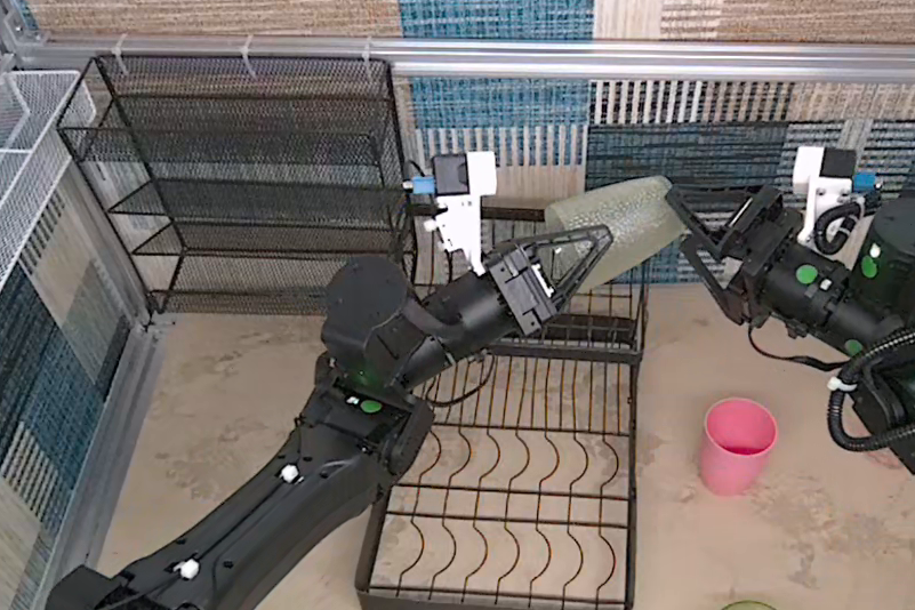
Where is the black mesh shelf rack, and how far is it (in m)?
(240, 183), 1.128 m
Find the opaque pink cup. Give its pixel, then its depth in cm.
(735, 449), 94.3 cm
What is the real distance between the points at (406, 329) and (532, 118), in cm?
57.3
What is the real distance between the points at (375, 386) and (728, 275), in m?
0.770
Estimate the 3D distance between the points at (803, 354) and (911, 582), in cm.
42.9
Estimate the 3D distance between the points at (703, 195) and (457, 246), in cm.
19.5
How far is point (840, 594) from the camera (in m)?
0.947
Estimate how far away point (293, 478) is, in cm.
56.1
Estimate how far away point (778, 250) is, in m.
0.651
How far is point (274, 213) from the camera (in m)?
1.163
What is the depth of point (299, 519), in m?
0.550
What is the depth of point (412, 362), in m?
0.646
